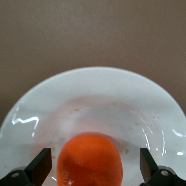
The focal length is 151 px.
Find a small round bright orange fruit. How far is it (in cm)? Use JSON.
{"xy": [89, 159], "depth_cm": 14.4}
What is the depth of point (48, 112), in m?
0.17
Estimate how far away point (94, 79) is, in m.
0.16
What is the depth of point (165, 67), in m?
0.19
